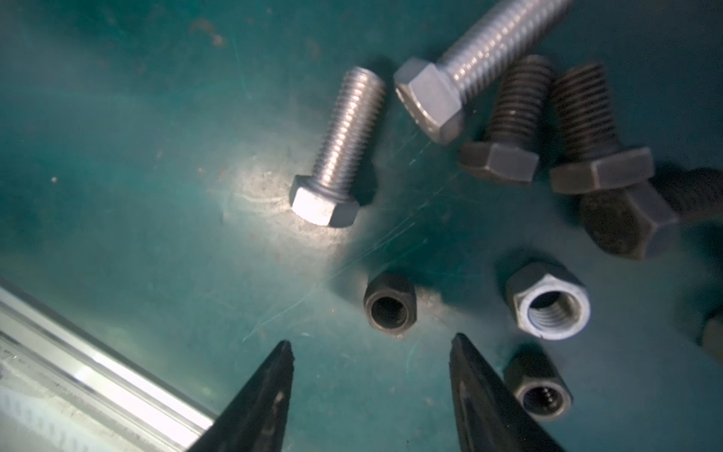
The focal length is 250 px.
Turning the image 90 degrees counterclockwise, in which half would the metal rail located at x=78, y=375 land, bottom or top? Bottom
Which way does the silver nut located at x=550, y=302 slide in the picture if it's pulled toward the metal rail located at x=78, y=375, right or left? Left
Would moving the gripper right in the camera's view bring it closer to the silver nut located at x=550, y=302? Yes
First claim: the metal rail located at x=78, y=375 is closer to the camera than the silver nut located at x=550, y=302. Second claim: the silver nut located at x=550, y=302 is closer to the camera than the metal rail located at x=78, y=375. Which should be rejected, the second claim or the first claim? The first claim
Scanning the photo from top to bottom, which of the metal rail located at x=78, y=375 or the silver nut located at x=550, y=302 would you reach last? The metal rail
